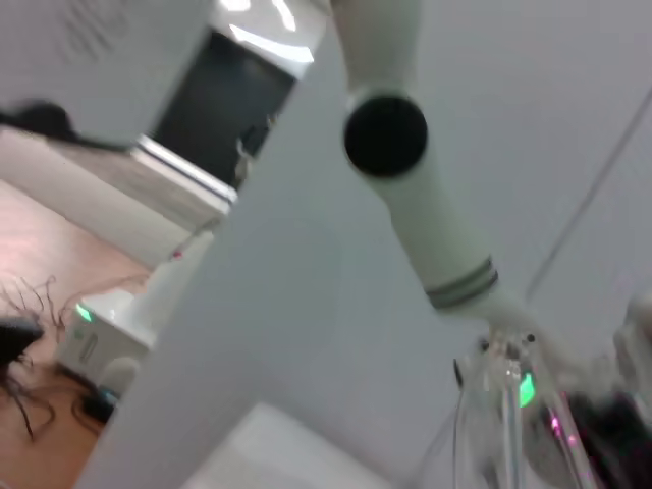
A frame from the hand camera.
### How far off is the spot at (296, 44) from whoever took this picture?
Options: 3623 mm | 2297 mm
3623 mm

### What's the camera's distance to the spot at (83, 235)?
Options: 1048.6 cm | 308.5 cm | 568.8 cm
308.5 cm

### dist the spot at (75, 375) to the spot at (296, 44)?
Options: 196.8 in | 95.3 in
95.3 in

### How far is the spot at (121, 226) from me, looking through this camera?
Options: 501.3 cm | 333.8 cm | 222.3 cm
333.8 cm

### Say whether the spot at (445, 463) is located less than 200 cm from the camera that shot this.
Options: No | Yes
Yes

